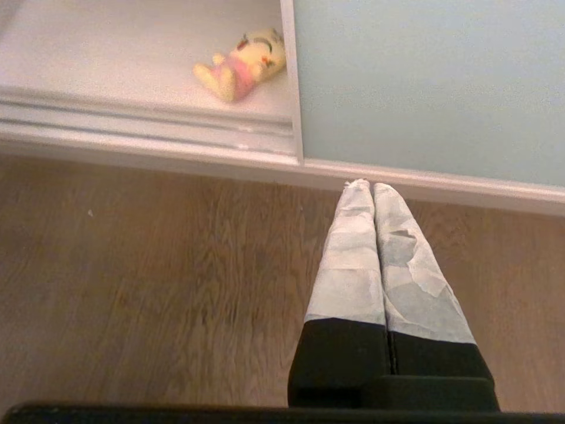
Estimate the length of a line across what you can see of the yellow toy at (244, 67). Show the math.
Real size ≈ 8.0 cm
Endpoints: (233, 48), (257, 87)
Apparent size = √((257 − 233)² + (87 − 48)²) = 46 px
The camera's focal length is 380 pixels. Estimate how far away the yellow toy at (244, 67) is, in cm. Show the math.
Depth = focal length × real size ÷ apparent size = 380 × 8.0 ÷ 46 = 66.1 cm
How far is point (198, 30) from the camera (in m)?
0.794
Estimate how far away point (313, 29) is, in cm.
42.7
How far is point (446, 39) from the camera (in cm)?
42.3
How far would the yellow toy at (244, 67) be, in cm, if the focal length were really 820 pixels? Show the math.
Depth = focal length × real size ÷ apparent size = 820 × 8.0 ÷ 46 = 142.6 cm
